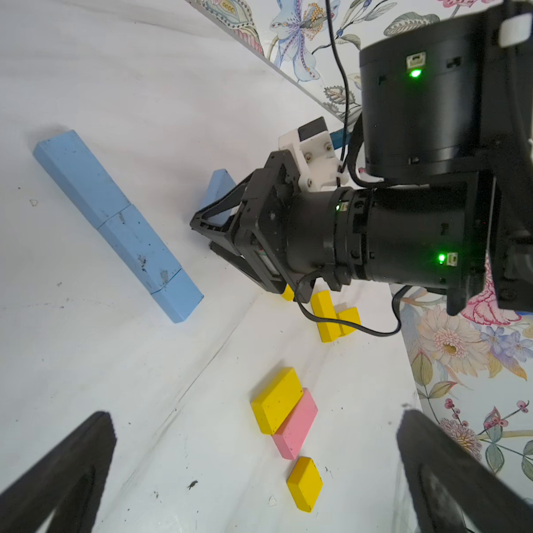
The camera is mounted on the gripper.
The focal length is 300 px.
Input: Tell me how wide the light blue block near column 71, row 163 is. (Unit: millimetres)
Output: I'd say 30 mm.
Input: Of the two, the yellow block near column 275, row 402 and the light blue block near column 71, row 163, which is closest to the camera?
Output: The nearer one is the light blue block.
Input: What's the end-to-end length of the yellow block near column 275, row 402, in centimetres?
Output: It's 6.0 cm long.
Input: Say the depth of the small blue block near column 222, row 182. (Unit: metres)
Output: Estimated at 0.302 m.
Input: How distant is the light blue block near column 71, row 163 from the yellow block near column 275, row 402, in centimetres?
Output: 25.0 cm
